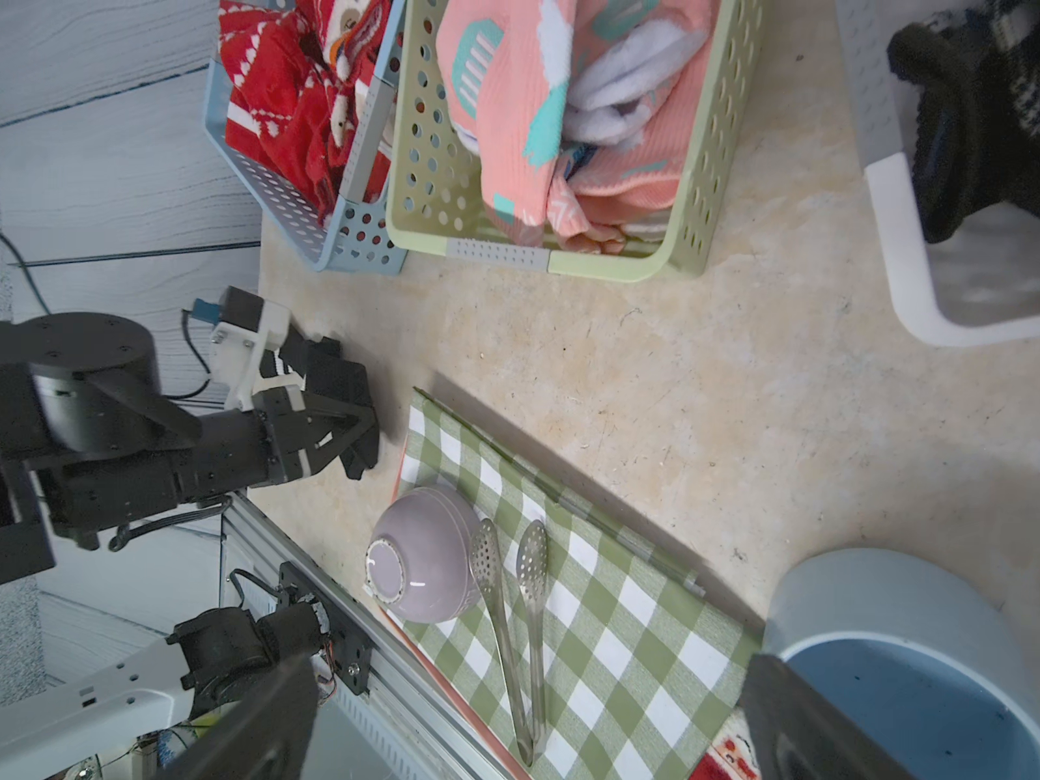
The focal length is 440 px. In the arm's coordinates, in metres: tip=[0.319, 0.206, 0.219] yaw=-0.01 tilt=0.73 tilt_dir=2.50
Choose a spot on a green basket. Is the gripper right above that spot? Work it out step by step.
Green basket: at (435, 209)
Where the gripper would land: (739, 491)
Error right in the picture ≈ -0.202 m
Error up in the picture ≈ 0.179 m
Picture right, in the arm's axes = (cos(yaw), sin(yaw)) = (cos(-0.01), sin(-0.01)) = (1.000, -0.010)
Picture up, in the arm's axes = (-sin(yaw), cos(yaw)) = (0.010, 1.000)
Move = error right × picture right + error up × picture up = -0.202 × (1.000, -0.010) + 0.179 × (0.010, 1.000) = (-0.200, 0.181) m
Goal = tip + move = (0.319, 0.206) + (-0.200, 0.181) = (0.119, 0.387) m
Length of the move = √((-0.200)² + 0.181²) = 0.270 m
Lined up (within 0.02 m)? 0.270 ≥ 0.02, so no
